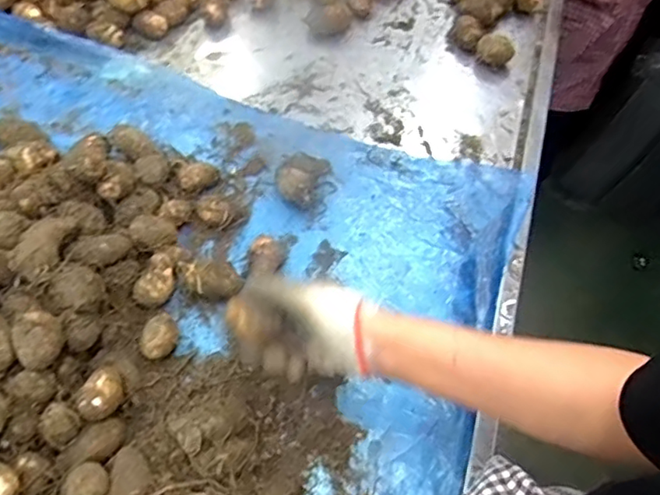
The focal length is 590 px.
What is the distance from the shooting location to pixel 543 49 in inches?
31.86

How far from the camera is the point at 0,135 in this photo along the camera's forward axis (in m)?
0.687

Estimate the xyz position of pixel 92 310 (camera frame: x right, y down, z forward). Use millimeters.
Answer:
(-212, 56, 527)

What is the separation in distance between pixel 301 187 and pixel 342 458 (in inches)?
11.54

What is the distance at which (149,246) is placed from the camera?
2.023 ft

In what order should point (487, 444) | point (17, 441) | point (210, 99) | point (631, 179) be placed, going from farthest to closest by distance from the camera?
point (631, 179) → point (210, 99) → point (487, 444) → point (17, 441)

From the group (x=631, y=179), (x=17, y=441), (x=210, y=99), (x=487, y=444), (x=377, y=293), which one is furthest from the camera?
(x=631, y=179)

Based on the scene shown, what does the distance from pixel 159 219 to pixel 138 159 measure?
9.0cm

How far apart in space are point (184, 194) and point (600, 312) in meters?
1.126

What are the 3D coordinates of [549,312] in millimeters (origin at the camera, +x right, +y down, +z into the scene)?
(553, 164, 1476)

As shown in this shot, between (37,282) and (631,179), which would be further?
(631,179)

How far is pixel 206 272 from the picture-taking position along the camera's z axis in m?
0.599

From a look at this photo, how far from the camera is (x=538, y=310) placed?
4.883 ft

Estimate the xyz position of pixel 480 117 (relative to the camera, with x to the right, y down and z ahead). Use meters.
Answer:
(0.195, -0.167, 0.757)

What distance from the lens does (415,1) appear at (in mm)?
866

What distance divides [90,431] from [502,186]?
19.73 inches

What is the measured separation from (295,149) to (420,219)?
177 mm

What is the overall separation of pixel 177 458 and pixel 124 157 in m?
0.342

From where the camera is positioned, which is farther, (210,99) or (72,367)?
(210,99)

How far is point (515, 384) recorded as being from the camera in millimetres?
438

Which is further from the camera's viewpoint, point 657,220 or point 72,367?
point 657,220

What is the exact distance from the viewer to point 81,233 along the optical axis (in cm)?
59.1

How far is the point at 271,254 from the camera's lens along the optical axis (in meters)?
0.624
